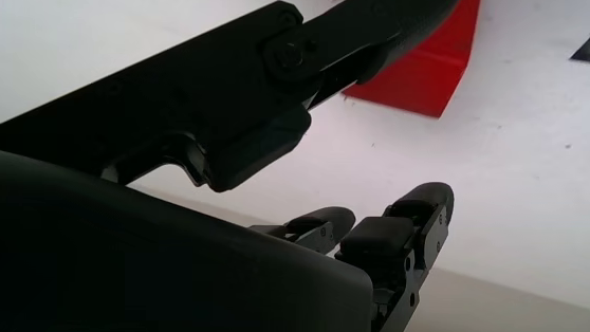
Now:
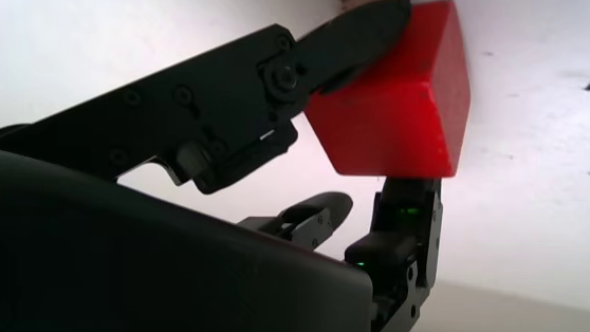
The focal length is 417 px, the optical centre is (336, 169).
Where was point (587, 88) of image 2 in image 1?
[572, 58]
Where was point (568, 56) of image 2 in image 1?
[558, 25]
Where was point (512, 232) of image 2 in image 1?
[491, 209]
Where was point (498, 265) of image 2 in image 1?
[474, 247]
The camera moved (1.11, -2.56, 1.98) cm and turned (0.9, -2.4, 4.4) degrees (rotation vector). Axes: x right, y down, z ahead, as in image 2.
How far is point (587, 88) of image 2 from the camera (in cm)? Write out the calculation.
In image 1: (572, 58)
Lens distortion: small
Corrected for the turn = (572, 58) rotated by (-0.9, 2.4, -4.4) degrees = (585, 44)
Shift in y = 44 - 88 = -44 px
Pixels from centre = 44 - 169 = -125 px
Depth = (focal length * move down - pixels from centre * move ahead) / shift = (417 * (-2.56) - (-125) * 1.98) / (-44) = (-1067.52 - (-247.5)) / (-44) = -820.02 / (-44) = 18.6 cm
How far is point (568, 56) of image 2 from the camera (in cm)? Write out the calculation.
In image 1: (558, 25)
Lens distortion: small
Corrected for the turn = (558, 25) rotated by (-0.9, 2.4, -4.4) degrees = (568, 12)
Shift in y = 12 - 56 = -44 px
Pixels from centre = 12 - 169 = -157 px
Depth = (focal length * move down - pixels from centre * move ahead) / shift = (417 * (-2.56) - (-157) * 1.98) / (-44) = (-1067.52 - (-310.86)) / (-44) = -756.66 / (-44) = 17.2 cm
